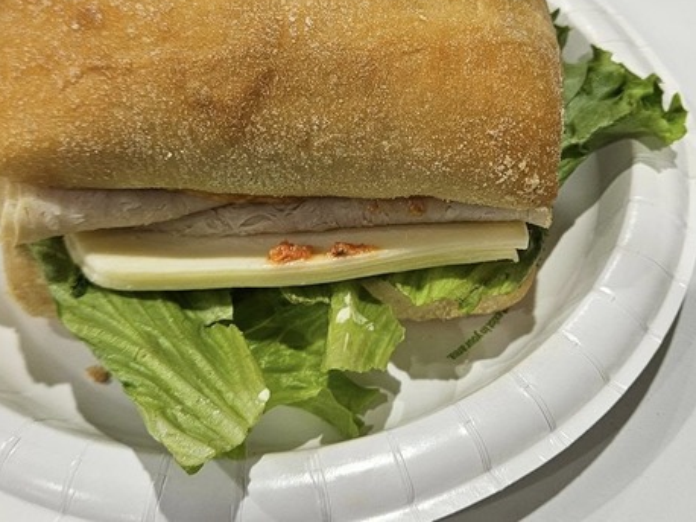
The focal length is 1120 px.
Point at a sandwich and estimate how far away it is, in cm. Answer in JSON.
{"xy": [269, 140], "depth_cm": 27.3}
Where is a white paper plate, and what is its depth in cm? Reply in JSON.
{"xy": [93, 440], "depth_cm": 26.7}
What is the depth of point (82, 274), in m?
0.304
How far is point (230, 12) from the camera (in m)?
0.272
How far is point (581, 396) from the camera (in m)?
0.268
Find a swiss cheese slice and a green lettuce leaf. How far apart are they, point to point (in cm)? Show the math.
Swiss cheese slice: pixel (284, 253), depth ≈ 29.5 cm
Green lettuce leaf: pixel (167, 359), depth ≈ 28.3 cm
Offset in the image plane ≈ 4.0 cm
Depth offset = 29.5 - 28.3 = 1.2 cm
Total distance = sqrt(offset in the image plane^2 + depth offset^2) = sqrt(4.0^2 + 1.2^2) = 4.2 cm
